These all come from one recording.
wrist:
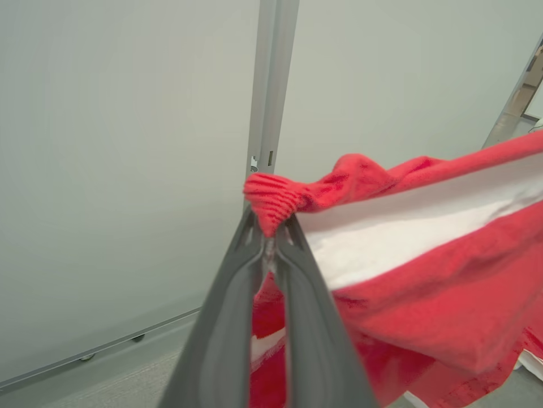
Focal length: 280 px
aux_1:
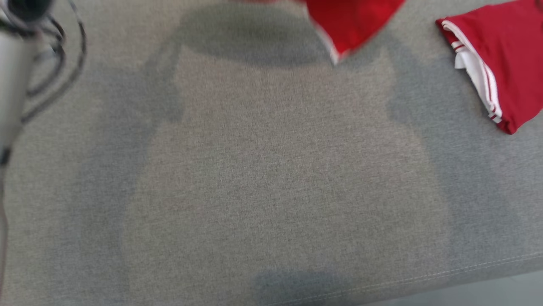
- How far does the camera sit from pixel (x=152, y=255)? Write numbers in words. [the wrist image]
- Fifty-five centimetres.
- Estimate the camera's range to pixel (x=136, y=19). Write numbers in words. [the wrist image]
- Thirty-three centimetres.
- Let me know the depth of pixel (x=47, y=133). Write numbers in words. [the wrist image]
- Thirty-five centimetres.
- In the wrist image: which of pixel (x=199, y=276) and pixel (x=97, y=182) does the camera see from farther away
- Pixel (x=199, y=276).
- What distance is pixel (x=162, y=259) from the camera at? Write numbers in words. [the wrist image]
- Fifty-seven centimetres.
